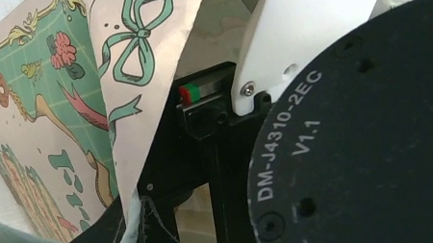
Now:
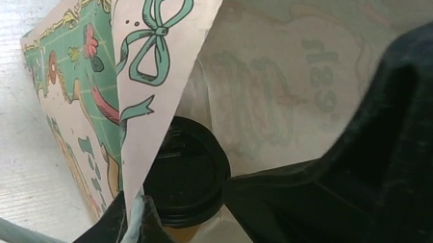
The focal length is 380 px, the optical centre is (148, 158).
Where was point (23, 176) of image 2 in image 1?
out of view
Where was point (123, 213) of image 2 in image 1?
on the gripper
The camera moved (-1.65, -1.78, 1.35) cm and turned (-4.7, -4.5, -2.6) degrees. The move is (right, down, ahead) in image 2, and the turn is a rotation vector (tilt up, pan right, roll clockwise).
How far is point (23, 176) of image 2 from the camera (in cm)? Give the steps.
In image 1: out of view, so can't triangulate
Depth by eye ≈ 33.0 cm
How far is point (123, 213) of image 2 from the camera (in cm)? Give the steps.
In image 1: it moves with the camera, so can't triangulate
Depth by eye ≈ 11.8 cm
